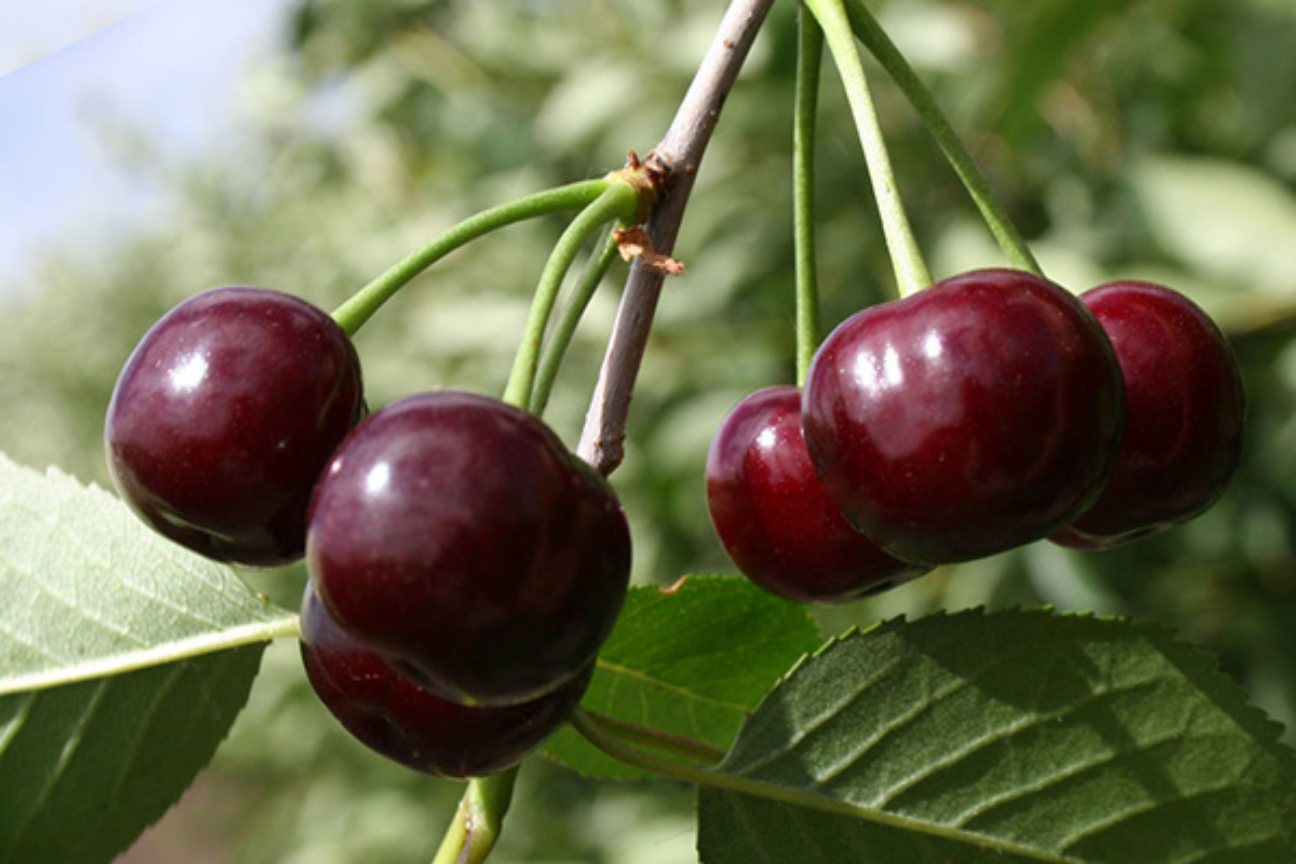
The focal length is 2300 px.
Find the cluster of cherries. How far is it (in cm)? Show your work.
Location: (979, 435)
Opposite edges: (711, 500), (1238, 370)
Apparent size = √((1238 - 711)² + (500 - 370)²) = 543 px
True size ≈ 4.1 cm
Distance = focal length · true size / apparent size = 2300 · 4.1 / 543 = 17.4 cm
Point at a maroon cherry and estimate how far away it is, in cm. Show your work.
Location: (966, 415)
Opposite edges: (815, 461), (1117, 370)
Apparent size = √((1117 - 815)² + (461 - 370)²) = 315 px
True size ≈ 2.4 cm
Distance = focal length · true size / apparent size = 2300 · 2.4 / 315 = 17.5 cm
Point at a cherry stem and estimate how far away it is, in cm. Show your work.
Location: (461, 238)
Opposite edges: (333, 314), (612, 178)
Apparent size = √((612 - 333)² + (314 - 178)²) = 310 px
True size ≈ 2.5 cm
Distance = focal length · true size / apparent size = 2300 · 2.5 / 310 = 18.5 cm
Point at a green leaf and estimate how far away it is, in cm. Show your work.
Location: (690, 664)
Opposite edges: (547, 752), (795, 603)
Apparent size = √((795 - 547)² + (752 - 603)²) = 289 px
True size ≈ 2.8 cm
Distance = focal length · true size / apparent size = 2300 · 2.8 / 289 = 22.3 cm
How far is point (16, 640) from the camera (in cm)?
21.1
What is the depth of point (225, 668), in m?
0.21
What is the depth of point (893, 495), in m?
0.17
